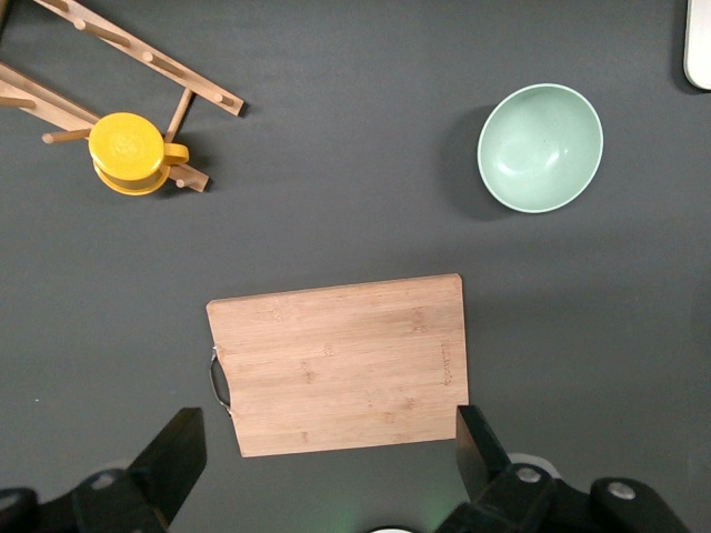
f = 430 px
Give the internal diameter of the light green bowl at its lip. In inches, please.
~5 in

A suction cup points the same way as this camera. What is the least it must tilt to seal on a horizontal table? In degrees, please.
~15°

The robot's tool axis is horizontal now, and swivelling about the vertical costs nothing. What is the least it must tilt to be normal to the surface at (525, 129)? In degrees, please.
~77°

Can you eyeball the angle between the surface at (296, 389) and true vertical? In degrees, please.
~89°

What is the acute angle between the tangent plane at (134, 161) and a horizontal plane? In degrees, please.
~28°

